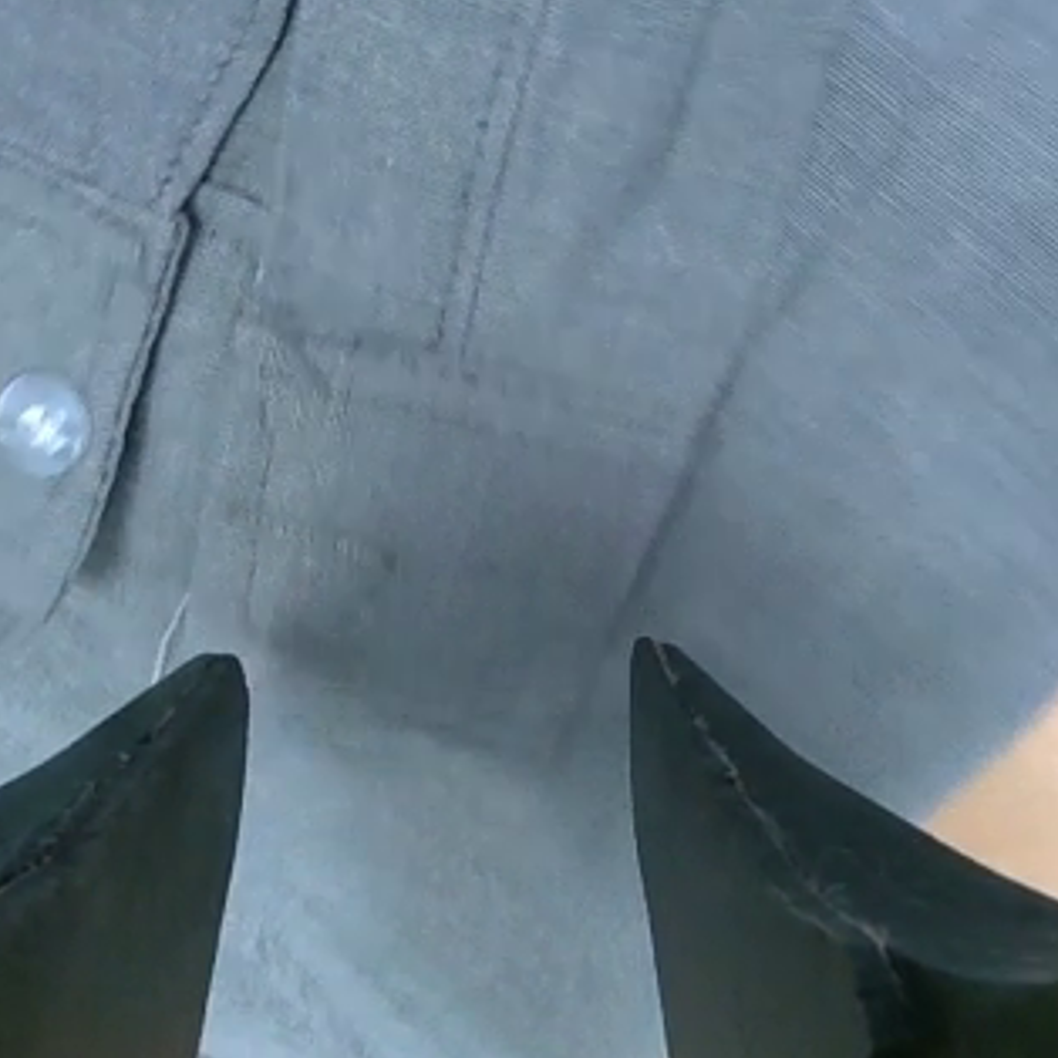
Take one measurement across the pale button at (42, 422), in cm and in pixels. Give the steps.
True size ~ 1.3 cm
Edges: (42, 375), (42, 480)
Size in pixels = 480 - 375 = 105 px
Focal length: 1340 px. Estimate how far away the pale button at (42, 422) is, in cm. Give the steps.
Depth = focal length * true size / size in pixels = 1340 * 1.3 / 105 = 16.6 cm
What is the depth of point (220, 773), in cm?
13.3
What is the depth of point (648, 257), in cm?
13.1
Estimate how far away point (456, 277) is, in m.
0.135
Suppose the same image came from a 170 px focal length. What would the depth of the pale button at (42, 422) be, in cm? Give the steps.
Depth = focal length * true size / size in pixels = 170 * 1.3 / 105 = 2.1 cm
